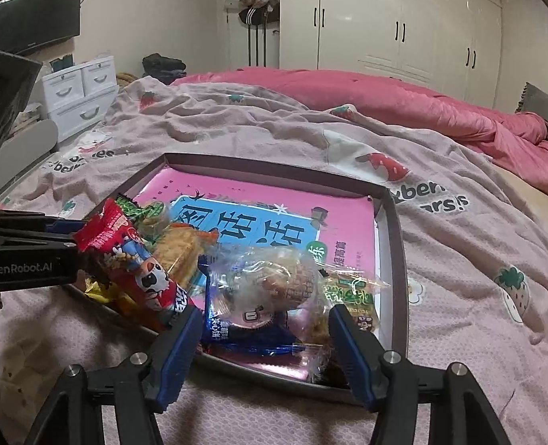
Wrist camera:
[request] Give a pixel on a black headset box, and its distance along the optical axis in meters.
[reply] There isn't a black headset box in this view.
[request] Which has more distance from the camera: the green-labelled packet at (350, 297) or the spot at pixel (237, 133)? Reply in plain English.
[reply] Checking the spot at pixel (237, 133) against the green-labelled packet at (350, 297), the farther from the camera turns out to be the spot at pixel (237, 133).
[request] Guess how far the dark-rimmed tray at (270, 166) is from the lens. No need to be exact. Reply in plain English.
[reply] From the viewpoint of this photo, the dark-rimmed tray at (270, 166) is 0.30 meters away.
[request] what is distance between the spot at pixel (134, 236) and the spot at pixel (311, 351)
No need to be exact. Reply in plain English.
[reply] The distance separating the spot at pixel (134, 236) and the spot at pixel (311, 351) is roughly 0.12 meters.
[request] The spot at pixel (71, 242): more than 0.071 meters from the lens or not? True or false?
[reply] True
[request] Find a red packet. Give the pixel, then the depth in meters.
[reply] (130, 262), 0.11 meters
